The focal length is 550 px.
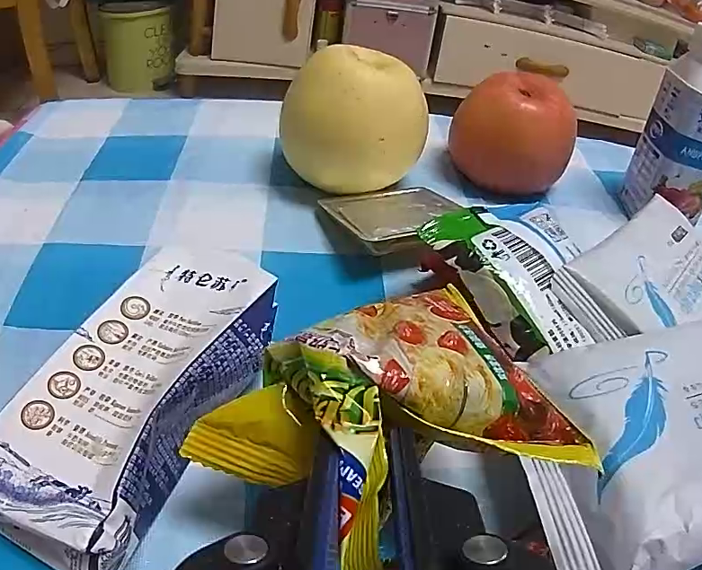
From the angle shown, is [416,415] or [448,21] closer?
[416,415]

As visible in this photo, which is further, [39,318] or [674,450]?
[39,318]

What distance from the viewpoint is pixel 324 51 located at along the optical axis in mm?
262

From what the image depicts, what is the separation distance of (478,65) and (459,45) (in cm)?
7.3

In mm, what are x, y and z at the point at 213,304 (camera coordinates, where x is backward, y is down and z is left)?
(-193, 7, 49)

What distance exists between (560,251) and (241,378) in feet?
0.437

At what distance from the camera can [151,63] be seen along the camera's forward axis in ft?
4.313

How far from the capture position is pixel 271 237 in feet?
0.863

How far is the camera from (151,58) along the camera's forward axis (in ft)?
4.286

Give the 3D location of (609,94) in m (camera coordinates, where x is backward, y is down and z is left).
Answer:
(-1.305, -0.517, -0.686)

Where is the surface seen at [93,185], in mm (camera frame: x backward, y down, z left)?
(-281, -56, 143)

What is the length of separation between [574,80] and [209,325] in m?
1.381

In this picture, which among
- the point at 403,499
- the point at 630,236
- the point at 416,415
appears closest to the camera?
the point at 403,499

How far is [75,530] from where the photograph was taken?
0.388 ft

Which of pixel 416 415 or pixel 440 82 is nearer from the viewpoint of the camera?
pixel 416 415

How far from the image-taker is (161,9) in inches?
48.13

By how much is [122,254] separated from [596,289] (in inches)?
8.12

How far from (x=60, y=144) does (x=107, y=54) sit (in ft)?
4.094

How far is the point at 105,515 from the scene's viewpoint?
0.124 metres

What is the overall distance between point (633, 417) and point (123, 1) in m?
1.493

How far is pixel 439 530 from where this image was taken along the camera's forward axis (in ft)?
0.256

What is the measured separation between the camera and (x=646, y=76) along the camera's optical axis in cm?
126.8

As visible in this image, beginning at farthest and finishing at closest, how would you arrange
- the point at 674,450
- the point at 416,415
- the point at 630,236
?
the point at 630,236
the point at 674,450
the point at 416,415
